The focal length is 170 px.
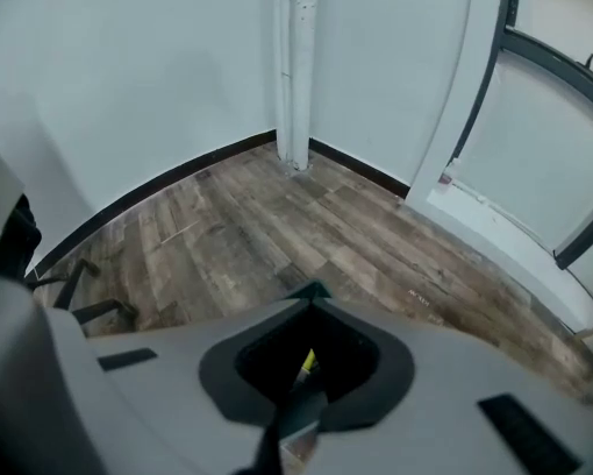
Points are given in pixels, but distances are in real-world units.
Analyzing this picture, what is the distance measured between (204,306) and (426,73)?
1.142m

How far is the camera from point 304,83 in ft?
1.943

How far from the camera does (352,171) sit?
957 mm

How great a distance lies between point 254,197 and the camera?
85.1cm

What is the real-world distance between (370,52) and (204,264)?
110.3 centimetres

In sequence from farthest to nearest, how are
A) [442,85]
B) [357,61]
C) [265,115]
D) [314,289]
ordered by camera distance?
[265,115] > [357,61] > [442,85] > [314,289]

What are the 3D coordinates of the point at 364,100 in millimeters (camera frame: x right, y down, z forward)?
(312, -629, 630)

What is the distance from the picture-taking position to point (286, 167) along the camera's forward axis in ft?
3.292

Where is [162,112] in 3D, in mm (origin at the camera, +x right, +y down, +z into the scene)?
(-723, -620, 659)

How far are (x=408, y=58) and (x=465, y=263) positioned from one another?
0.870 m

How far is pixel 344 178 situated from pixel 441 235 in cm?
57.8

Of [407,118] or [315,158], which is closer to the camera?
[407,118]

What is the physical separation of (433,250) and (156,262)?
115.7 centimetres

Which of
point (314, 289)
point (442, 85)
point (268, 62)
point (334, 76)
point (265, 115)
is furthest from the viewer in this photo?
point (265, 115)

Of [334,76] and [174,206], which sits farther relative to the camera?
[174,206]

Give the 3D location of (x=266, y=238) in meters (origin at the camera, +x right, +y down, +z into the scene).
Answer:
(-0.119, 0.003, 0.704)

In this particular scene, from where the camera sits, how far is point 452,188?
733 millimetres

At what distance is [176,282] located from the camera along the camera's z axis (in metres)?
0.599

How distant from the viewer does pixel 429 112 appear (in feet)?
1.506

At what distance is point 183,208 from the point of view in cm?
82.2

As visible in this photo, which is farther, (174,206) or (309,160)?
(309,160)

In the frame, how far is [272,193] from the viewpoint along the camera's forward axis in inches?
33.83

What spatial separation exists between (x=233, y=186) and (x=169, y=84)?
0.653 meters
